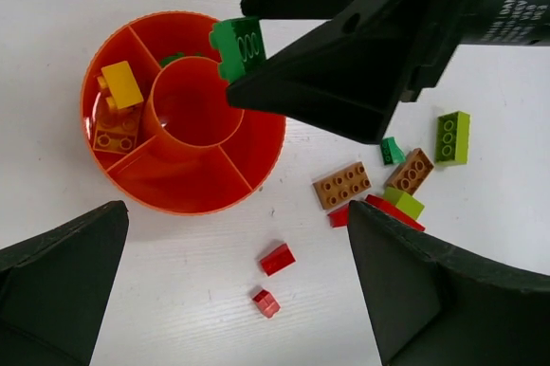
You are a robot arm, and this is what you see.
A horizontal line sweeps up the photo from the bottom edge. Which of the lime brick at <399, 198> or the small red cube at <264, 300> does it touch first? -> the small red cube
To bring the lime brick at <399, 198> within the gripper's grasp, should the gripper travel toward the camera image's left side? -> no
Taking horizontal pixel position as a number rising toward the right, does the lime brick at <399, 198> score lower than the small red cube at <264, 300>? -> no
